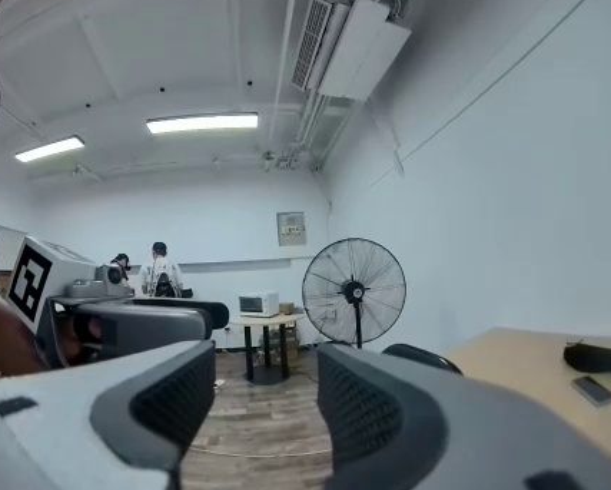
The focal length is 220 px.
the spot at pixel [342, 282] range from camera (metres): 1.68
the spot at pixel [96, 218] range from camera (metres): 2.72
the spot at pixel [253, 209] range from camera (metres): 3.57
